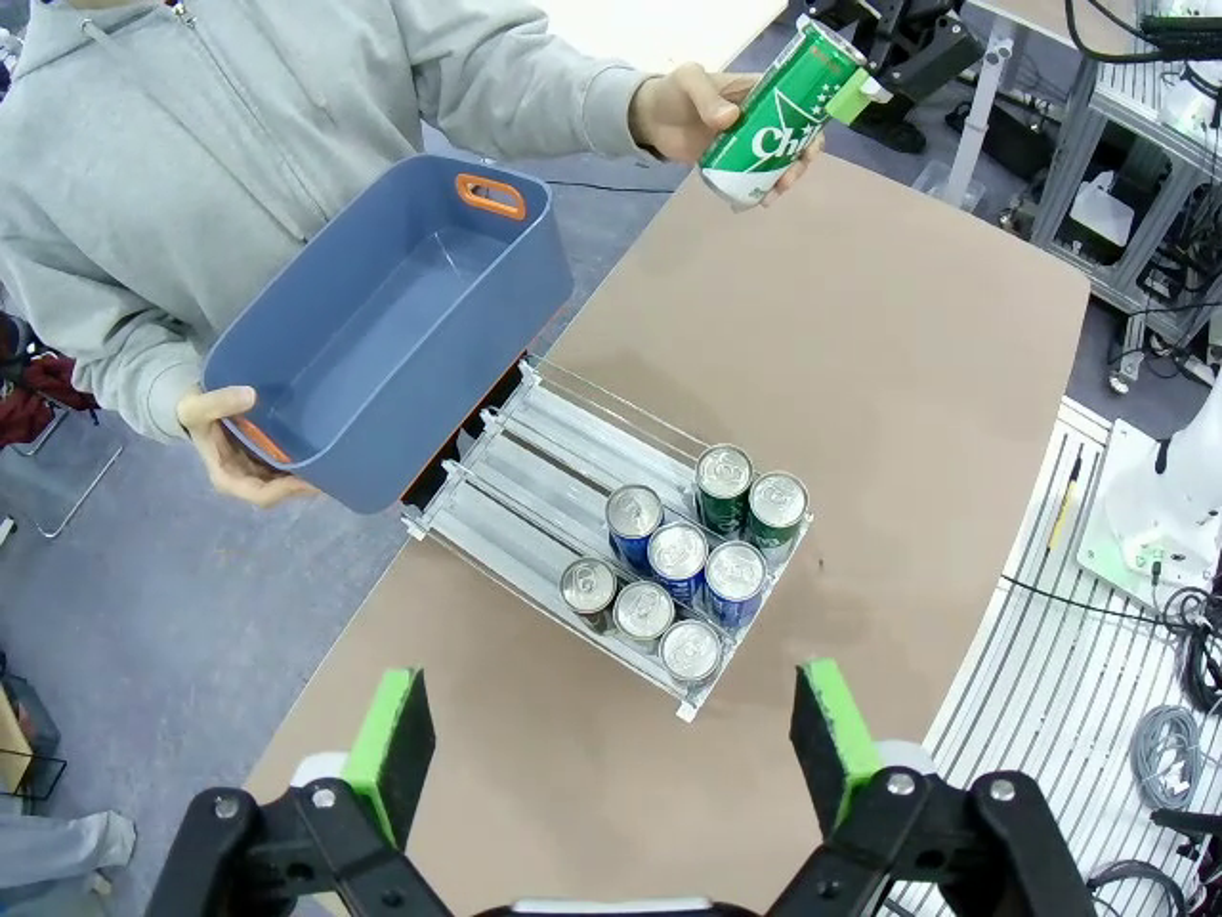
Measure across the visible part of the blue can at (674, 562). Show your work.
Real size ≈ 4.5 cm
Endpoints: (650, 558), (703, 567)
Size in pixels = √((703 - 650)² + (567 - 558)²) = 54 px
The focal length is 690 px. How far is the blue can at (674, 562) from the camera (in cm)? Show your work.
Distance = focal length × real size / size in pixels = 690 × 4.5 / 54 = 57.5 cm
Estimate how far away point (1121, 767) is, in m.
0.654
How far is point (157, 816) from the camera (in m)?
1.467
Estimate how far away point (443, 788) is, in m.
0.651
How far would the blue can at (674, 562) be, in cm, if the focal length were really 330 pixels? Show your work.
Distance = focal length × real size / size in pixels = 330 × 4.5 / 54 = 27.5 cm
